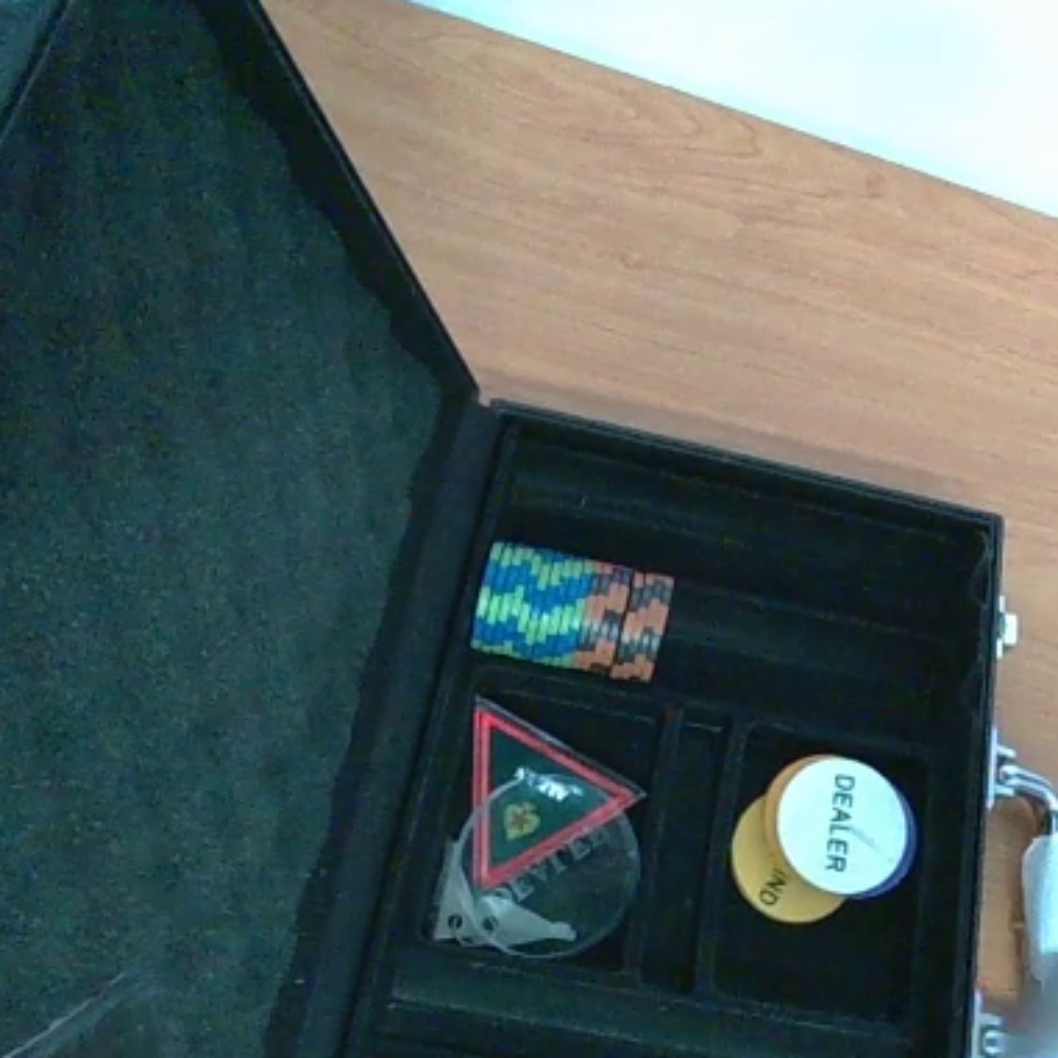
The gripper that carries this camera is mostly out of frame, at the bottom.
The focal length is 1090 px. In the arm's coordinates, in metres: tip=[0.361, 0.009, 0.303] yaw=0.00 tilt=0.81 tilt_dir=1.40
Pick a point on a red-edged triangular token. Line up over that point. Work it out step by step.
Red-edged triangular token: pixel (535, 803)
Where the gripper would land: (516, 1053)
Error right in the picture: about 0.002 m
Error up in the picture: about 0.082 m
Picture right, in the arm's axes = (cos(yaw), sin(yaw)) = (cos(0.00), sin(0.00)) = (1.000, 0.000)
Picture up, in the arm's axes = (-sin(yaw), cos(yaw)) = (0.000, 1.000)
Move = error right * picture right + error up * picture up = 0.002 * (1.000, 0.000) + 0.082 * (0.000, 1.000) = (0.002, 0.082) m
New position = tip + move = (0.361, 0.009) + (0.002, 0.082) = (0.363, 0.091) m
Length of the move = sqrt(0.002^2 + 0.082^2) = 0.082 m
Lined up before the move (within 0.02 m)? 0.082 >= 0.02, so no
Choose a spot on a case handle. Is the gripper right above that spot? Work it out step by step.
Case handle: pixel (1042, 872)
Where the gripper would land: (516, 1053)
Error right in the picture: about 0.189 m
Error up in the picture: about 0.064 m
Picture right, in the arm's axes = (cos(yaw), sin(yaw)) = (cos(0.00), sin(0.00)) = (1.000, 0.000)
Picture up, in the arm's axes = (-sin(yaw), cos(yaw)) = (0.000, 1.000)
Move = error right * picture right + error up * picture up = 0.189 * (1.000, 0.000) + 0.064 * (0.000, 1.000) = (0.189, 0.064) m
New position = tip + move = (0.361, 0.009) + (0.189, 0.064) = (0.550, 0.073) m
Length of the move = sqrt(0.189^2 + 0.064^2) = 0.200 m
Lined up (within 0.02 m)? 0.200 >= 0.02, so no
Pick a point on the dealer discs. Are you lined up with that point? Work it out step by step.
Dealer discs: pixel (819, 831)
Where the gripper would land: (516, 1053)
Error right in the picture: about 0.100 m
Error up in the picture: about 0.074 m
Picture right, in the arm's axes = (cos(yaw), sin(yaw)) = (cos(0.00), sin(0.00)) = (1.000, 0.000)
Picture up, in the arm's axes = (-sin(yaw), cos(yaw)) = (0.000, 1.000)
Move = error right * picture right + error up * picture up = 0.100 * (1.000, 0.000) + 0.074 * (0.000, 1.000) = (0.100, 0.074) m
New position = tip + move = (0.361, 0.009) + (0.100, 0.074) = (0.461, 0.083) m
Length of the move = sqrt(0.100^2 + 0.074^2) = 0.124 m
Lined up (within 0.02 m)? 0.124 >= 0.02, so no
